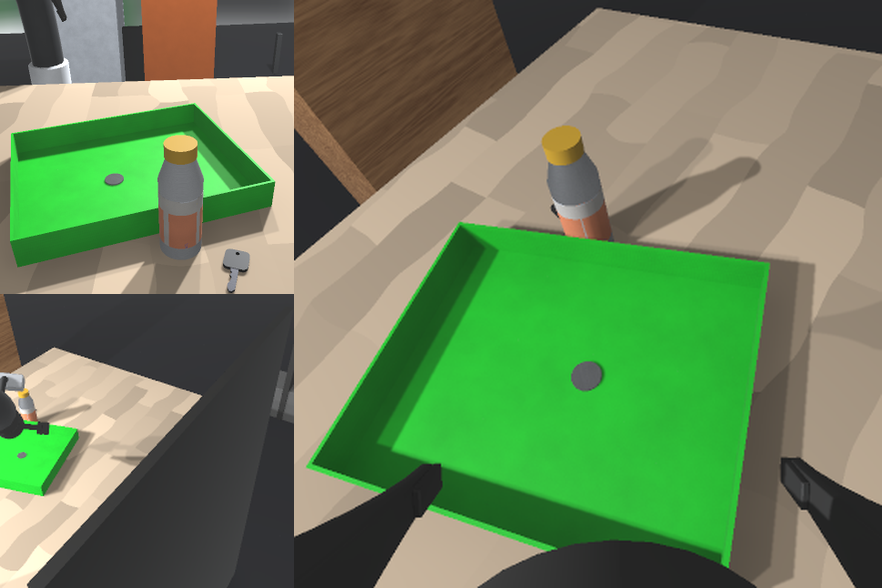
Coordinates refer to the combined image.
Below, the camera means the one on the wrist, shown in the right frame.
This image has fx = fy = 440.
Getting the fingertips onto the bottle requires moving 2.6 centimeters to the left, 11.7 centimeters up and 22.0 centimeters forward.
